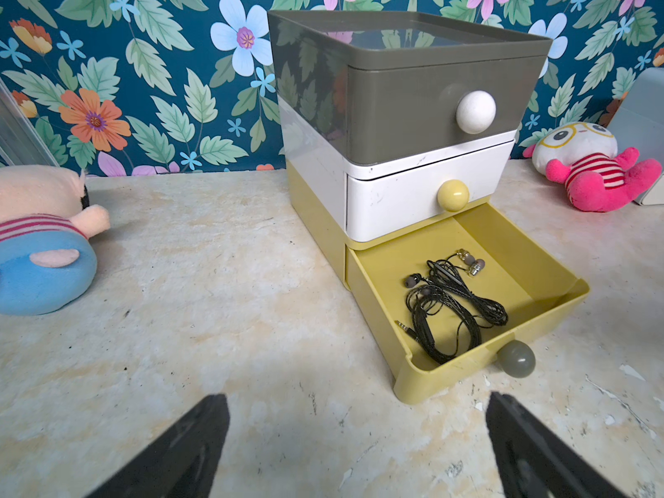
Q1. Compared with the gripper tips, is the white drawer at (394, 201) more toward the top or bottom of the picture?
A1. top

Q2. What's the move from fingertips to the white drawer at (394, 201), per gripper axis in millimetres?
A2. right by 28, then up by 12, then forward by 178

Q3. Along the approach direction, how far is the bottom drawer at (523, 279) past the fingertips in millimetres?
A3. 209

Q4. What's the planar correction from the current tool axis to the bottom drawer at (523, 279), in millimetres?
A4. right by 185, then down by 84

